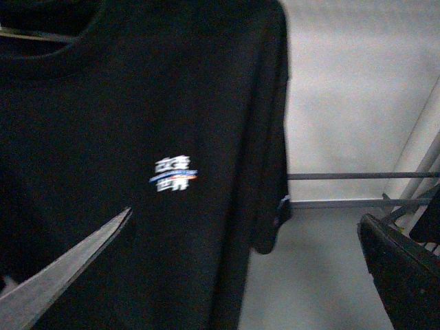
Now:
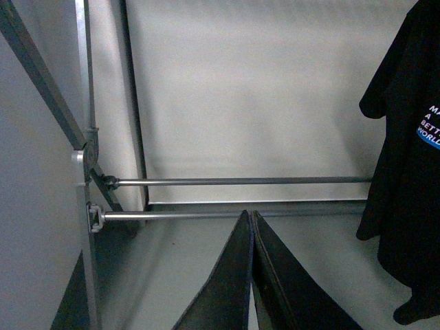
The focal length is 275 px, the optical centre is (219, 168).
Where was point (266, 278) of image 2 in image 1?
on the gripper
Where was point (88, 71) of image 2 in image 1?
hidden
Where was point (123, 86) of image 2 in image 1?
hidden
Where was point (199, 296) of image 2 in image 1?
on the gripper
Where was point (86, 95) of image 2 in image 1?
hidden
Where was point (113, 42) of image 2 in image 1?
hidden
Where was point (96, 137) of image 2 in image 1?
hidden
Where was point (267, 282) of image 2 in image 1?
on the gripper
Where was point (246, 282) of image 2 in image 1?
on the gripper
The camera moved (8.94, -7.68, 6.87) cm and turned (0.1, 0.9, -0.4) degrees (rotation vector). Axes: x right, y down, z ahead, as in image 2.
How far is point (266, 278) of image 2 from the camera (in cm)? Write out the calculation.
In image 1: it moves with the camera, so can't triangulate
Depth ≈ 7.4 cm
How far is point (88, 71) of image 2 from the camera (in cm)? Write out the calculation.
In image 1: hidden, so can't triangulate
Depth ≈ 81.5 cm
